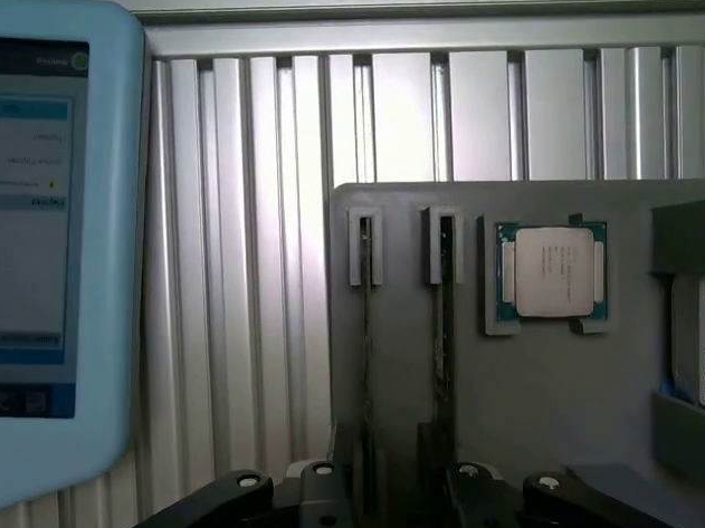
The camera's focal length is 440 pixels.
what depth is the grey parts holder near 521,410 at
The grey parts holder near 521,410 sits about 22.0cm away.
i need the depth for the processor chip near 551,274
20.7cm or so.
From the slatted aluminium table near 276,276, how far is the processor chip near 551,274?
Straight line: 13.6cm.
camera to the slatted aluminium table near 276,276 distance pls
Somewhere near 23.0cm.
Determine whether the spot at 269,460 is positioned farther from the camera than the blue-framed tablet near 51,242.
Yes
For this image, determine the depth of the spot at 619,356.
That's 22.0cm.
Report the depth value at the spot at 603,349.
About 22.0cm.
